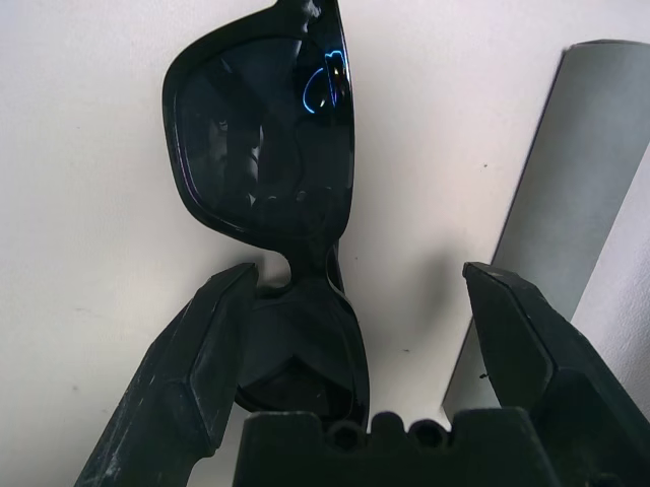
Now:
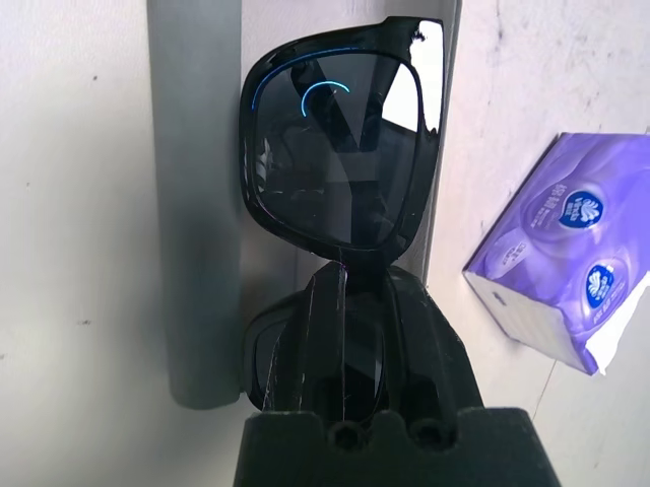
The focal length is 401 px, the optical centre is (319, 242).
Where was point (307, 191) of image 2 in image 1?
moved
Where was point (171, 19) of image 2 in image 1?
[584, 134]
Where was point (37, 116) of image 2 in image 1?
[441, 192]
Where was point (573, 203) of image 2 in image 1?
out of view
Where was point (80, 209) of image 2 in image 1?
[439, 266]
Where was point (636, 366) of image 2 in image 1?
out of view
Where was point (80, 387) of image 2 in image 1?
[383, 400]
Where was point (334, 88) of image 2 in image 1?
moved
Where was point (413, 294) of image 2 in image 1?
on the gripper
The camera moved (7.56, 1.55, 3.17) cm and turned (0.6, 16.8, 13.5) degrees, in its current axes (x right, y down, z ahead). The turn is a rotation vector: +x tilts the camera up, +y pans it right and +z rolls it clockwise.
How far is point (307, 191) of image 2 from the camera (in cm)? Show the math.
Same point in image 1: it moved, so can't triangulate
Estimated depth ≈ 10.9 cm
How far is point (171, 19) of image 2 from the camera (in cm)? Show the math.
Same point in image 1: (584, 134)
Lens distortion: small
Without the rotation = (584, 134) rotated by (-0.6, -16.8, -13.5) degrees = (413, 112)
Disparity in x = 413 - 171 = 242 px
Pixels from centre = 413 - 319 = 94 px
Depth = (focal length × move right - pixels from centre × move ahead) / disparity = (401 × 7.56 - 94 × 3.17) / 242 = (3031.56 - 297.98) / 242 = 2733.58 / 242 = 11.3 cm
